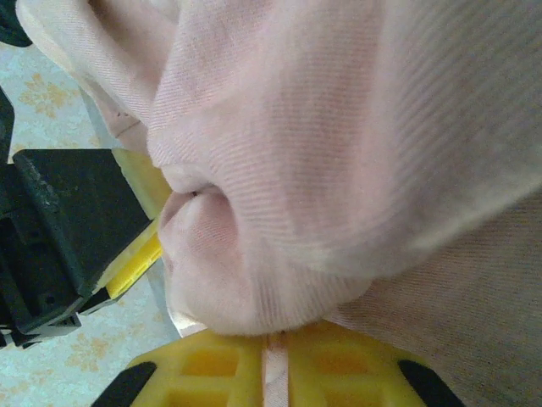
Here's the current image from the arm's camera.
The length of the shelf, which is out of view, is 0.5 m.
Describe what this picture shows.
A bunched-up pale pink ribbed cloth fills much of the view, with yellow and black gripper parts at the edges and a light surface with a floral pattern behind it.
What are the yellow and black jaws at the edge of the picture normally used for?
Gripping and picking up objects
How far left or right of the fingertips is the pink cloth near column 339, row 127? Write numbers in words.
one centimetre right
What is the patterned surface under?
Under the pink fabric
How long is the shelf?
The shelf is 0.5 m long.
